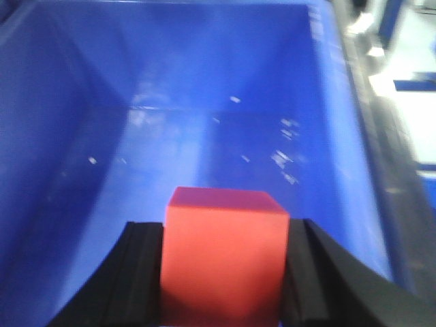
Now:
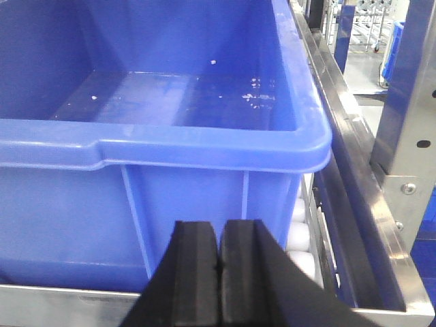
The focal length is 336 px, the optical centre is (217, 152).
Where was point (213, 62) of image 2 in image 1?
[237, 101]
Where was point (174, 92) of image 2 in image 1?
[188, 148]
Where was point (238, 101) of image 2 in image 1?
[269, 168]
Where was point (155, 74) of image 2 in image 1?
[164, 112]
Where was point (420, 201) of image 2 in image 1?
out of view
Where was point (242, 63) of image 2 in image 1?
[273, 100]
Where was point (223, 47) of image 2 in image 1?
[250, 83]
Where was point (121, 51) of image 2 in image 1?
[121, 87]
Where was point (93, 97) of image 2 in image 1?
[92, 161]
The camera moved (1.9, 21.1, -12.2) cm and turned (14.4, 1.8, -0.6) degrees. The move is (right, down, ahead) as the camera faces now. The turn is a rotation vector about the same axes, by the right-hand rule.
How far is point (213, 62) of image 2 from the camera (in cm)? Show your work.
Same point in image 1: (237, 101)
Lens distortion: small
Corrected for the turn = (237, 101) rotated by (-14.4, -1.8, 0.6) degrees = (226, 186)
Disparity in y = 186 - 62 = 124 px
Pixels from centre = 186 - 152 = 34 px
Depth = (focal length · move down - pixels from centre · move ahead) / disparity = (336 · 21.1 - 34 · (-12.2)) / 124 = (7089.6 - (-414.8)) / 124 = 7504.4 / 124 = 60.5 cm
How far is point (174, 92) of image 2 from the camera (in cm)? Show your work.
Same point in image 1: (188, 148)
Lens distortion: small
Corrected for the turn = (188, 148) rotated by (-14.4, -1.8, 0.6) degrees = (176, 234)
Disparity in y = 234 - 92 = 142 px
Pixels from centre = 234 - 152 = 82 px
Depth = (focal length · move down - pixels from centre · move ahead) / disparity = (336 · 21.1 - 82 · (-12.2)) / 142 = (7089.6 - (-1000.4)) / 142 = 8090 / 142 = 57.0 cm
